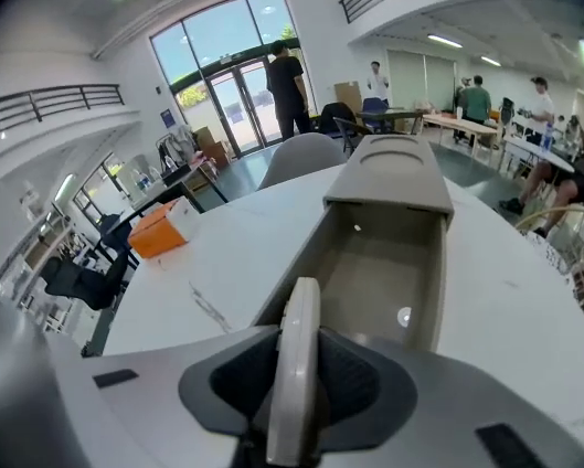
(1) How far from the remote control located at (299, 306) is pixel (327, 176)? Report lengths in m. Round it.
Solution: 0.32
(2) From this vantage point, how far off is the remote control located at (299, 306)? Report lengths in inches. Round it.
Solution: 4
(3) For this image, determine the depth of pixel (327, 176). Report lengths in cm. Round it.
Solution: 36
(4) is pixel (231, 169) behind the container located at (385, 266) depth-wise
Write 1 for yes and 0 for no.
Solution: 1
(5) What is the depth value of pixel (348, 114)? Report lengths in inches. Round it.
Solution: 76
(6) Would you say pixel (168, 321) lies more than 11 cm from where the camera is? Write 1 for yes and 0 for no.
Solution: 1
